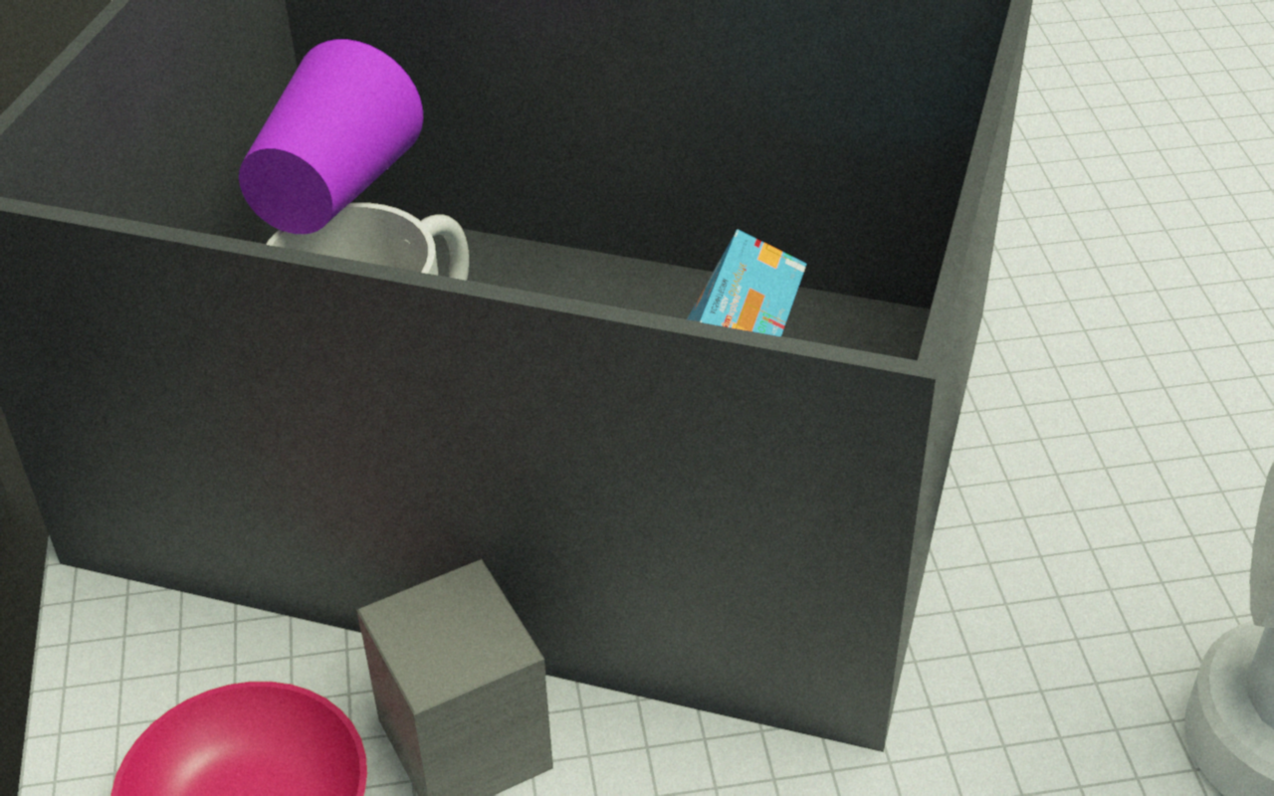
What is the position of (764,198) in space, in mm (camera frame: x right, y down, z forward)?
(69, -108, 935)

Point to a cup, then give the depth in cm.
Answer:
(329, 135), 82.6 cm

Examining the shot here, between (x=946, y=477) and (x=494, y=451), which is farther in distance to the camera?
(x=946, y=477)

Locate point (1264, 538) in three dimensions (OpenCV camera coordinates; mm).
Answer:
(245, 55, 677)

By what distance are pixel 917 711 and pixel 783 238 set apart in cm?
29.6

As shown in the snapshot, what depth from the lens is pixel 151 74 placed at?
81.7 cm

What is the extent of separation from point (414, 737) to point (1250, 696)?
0.345m

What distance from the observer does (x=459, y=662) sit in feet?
2.262

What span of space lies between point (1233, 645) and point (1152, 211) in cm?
35.4

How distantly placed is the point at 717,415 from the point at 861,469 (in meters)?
0.056

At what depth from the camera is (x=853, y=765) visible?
29.25 inches

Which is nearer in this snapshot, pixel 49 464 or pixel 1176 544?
pixel 49 464

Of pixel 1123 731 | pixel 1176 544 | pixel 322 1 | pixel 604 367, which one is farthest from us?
pixel 322 1

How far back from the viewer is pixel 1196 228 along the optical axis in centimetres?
100.7

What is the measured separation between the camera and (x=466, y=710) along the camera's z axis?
27.05 inches

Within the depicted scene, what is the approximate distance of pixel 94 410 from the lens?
0.744 metres

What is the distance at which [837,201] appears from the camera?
92.2 centimetres

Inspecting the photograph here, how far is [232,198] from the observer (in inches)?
36.23
